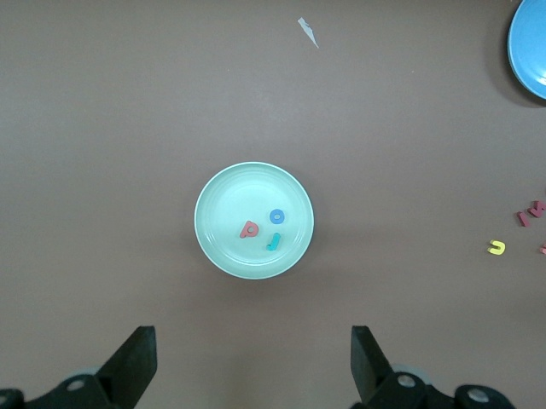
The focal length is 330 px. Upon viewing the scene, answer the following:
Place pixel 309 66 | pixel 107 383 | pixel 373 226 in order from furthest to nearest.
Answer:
1. pixel 373 226
2. pixel 309 66
3. pixel 107 383

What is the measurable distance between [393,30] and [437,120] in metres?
0.16

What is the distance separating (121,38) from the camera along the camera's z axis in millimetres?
532

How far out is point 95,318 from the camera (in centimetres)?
59.8

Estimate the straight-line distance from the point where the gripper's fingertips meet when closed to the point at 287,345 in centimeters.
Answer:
48.1

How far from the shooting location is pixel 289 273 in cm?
58.7

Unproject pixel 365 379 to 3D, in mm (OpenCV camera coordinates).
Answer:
(35, 66, 126)

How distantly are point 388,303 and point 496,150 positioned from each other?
1.060ft

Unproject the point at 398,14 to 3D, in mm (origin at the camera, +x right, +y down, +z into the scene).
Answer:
(198, -313, 527)

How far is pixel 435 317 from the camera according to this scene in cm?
59.8

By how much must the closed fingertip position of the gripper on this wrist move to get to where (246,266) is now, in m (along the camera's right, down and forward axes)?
(-0.039, 0.038, 0.406)

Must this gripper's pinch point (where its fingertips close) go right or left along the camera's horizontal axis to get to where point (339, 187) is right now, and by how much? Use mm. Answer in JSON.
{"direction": "right", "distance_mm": 120}

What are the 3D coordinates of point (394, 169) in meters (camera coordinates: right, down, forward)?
(0.202, -0.067, 0.561)

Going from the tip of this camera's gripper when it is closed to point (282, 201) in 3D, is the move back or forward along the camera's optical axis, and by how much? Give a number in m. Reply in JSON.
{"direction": "forward", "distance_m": 0.399}

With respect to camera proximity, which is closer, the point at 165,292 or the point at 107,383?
the point at 107,383

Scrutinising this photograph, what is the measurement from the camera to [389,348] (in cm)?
60.6

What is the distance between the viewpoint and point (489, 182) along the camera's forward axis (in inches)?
22.21

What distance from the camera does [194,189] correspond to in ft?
1.86

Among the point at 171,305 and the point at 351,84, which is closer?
the point at 351,84

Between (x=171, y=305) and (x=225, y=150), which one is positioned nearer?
(x=225, y=150)

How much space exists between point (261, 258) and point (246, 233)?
0.170ft

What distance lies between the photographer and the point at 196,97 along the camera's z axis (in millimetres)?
545

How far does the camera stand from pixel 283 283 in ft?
1.93

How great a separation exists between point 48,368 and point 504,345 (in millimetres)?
849

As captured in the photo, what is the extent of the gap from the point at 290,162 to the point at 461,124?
0.962 ft

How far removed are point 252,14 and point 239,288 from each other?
45.9 cm

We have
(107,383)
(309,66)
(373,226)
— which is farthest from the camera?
(373,226)
